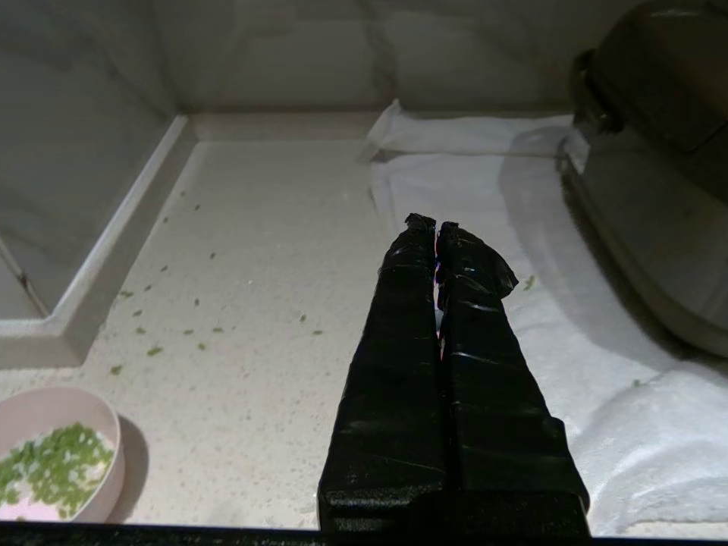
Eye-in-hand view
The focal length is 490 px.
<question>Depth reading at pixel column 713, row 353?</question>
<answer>It's about 36.5 cm away.</answer>
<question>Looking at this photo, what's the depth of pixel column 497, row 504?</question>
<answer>I'd estimate 6.1 cm.</answer>
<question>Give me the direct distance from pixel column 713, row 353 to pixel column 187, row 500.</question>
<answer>Roughly 39.8 cm in a straight line.</answer>
